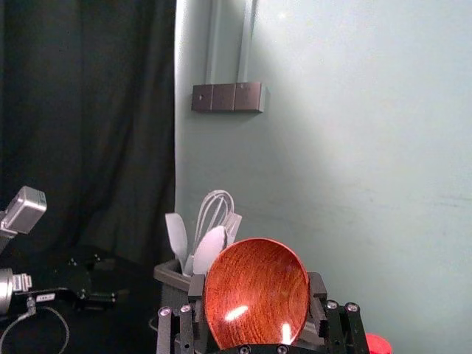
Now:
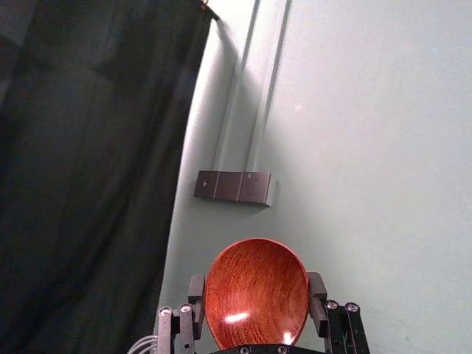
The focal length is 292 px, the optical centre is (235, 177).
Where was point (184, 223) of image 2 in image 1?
[184, 135]
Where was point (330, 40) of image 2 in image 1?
out of view
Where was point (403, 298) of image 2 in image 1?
[370, 172]
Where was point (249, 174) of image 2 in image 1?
[242, 85]
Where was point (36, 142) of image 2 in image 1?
[42, 69]
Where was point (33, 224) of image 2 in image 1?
[58, 146]
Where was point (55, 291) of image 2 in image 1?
[89, 200]
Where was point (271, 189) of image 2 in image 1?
[263, 97]
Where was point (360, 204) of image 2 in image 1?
[339, 102]
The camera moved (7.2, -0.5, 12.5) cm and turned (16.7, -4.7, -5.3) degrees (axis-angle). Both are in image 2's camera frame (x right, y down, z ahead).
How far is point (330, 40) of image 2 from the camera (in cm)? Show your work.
In image 1: out of view, so can't triangulate
Depth ≈ 83.7 cm
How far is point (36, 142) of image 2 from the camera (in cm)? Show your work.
In image 1: (42, 69)
Lens distortion: small
With the camera's turn undone = (42, 69) rotated by (-16.7, 4.7, 5.3) degrees = (92, 147)
Disparity in x = 92 − 36 = 56 px
Pixels from centre = 92 − 235 = -143 px
Depth = (focal length × move right − pixels from centre × move ahead) / disparity = (292 × 7.2 − (-143) × 12.5) / 56 = (2102.4 − (-1787.5)) / 56 = 3889.9 / 56 = 69.5 cm
